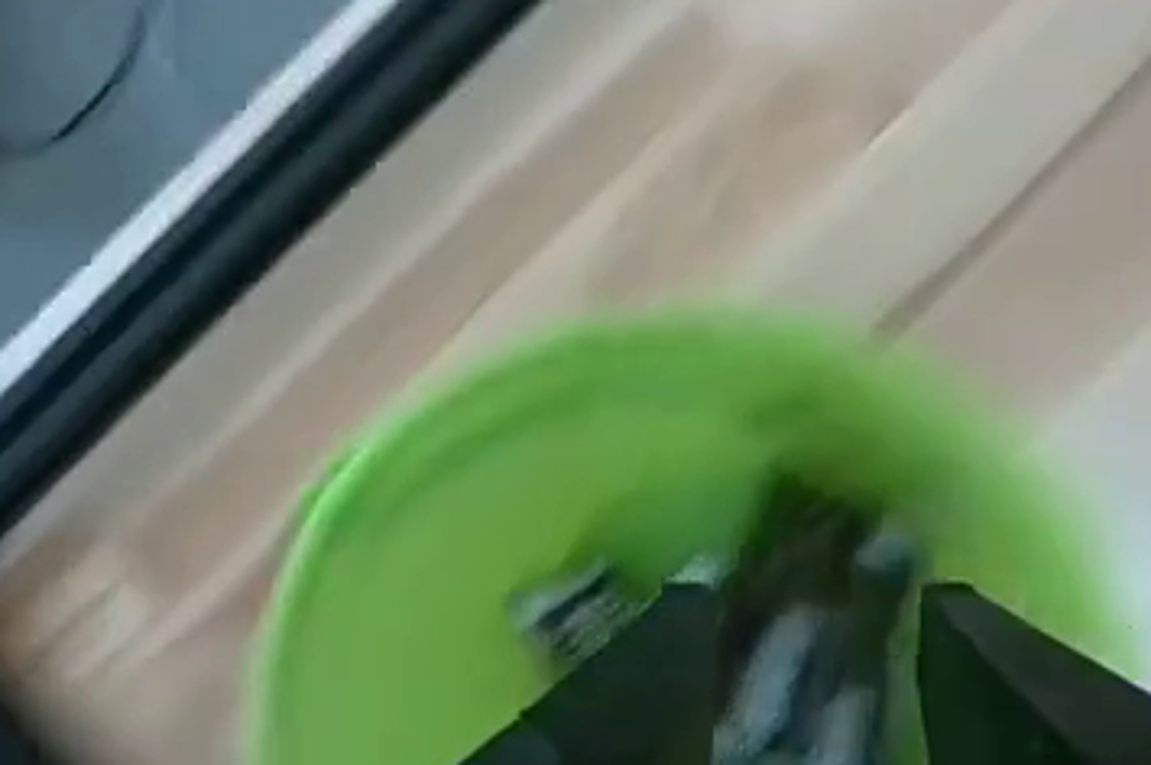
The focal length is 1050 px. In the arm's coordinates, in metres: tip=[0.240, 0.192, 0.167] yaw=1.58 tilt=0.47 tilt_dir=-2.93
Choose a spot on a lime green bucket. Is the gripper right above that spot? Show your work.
Lime green bucket: pixel (588, 455)
Spot straight below the gripper: (831, 591)
Offset right in the image ≈ -0.052 m
Offset up in the image ≈ 0.030 m
Image right, in the arm's axes = (cos(yaw), sin(yaw)) = (cos(1.58), sin(1.58)) = (-0.009, 1.000)
Image up, in the arm's axes = (-sin(yaw), cos(yaw)) = (-1.000, -0.009)
Move = offset right · image right + offset up · image up = -0.052 · (-0.009, 1.000) + 0.030 · (-1.000, -0.009) = (-0.030, -0.052) m
Target = tip + move = (0.240, 0.192) + (-0.030, -0.052) = (0.210, 0.140) m
Distance to move = √((-0.030)² + (-0.052)²) = 0.060 m
Lined up (within 0.02 m)? 0.060 ≥ 0.02, so no
